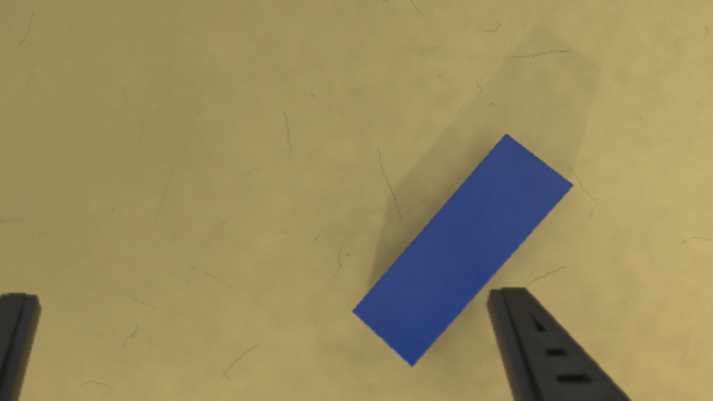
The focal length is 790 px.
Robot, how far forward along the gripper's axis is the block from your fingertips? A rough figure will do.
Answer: Approximately 44 millimetres.
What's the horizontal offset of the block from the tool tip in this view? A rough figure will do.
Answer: Right: 50 millimetres.
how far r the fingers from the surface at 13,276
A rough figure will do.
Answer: Approximately 140 millimetres.
